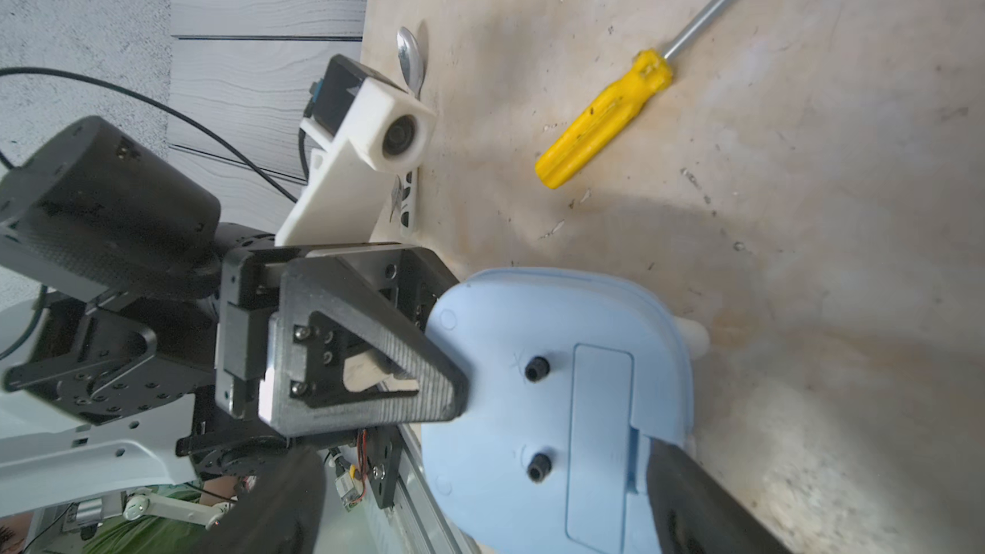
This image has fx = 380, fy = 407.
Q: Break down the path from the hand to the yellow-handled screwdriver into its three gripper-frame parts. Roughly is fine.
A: Right: 2 inches, then up: 2 inches, then forward: 4 inches.
